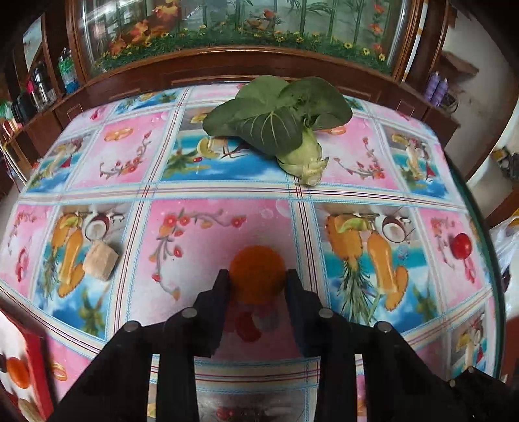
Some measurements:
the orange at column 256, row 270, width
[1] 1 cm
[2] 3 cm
[2]
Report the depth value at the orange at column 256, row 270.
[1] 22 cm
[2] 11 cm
[2]
